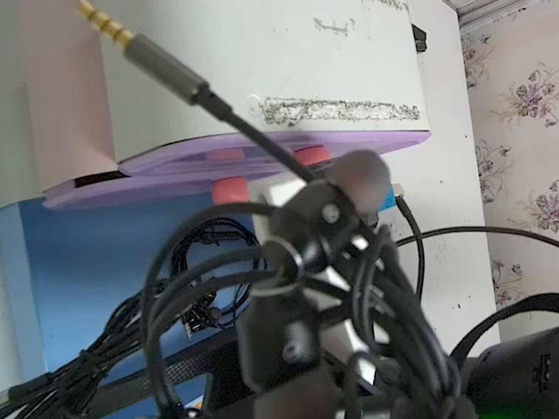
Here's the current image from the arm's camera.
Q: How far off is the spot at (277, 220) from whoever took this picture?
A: Roughly 10.7 cm
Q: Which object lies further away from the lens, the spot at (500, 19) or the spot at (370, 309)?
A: The spot at (500, 19)
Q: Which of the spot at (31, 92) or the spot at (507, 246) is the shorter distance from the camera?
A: The spot at (31, 92)
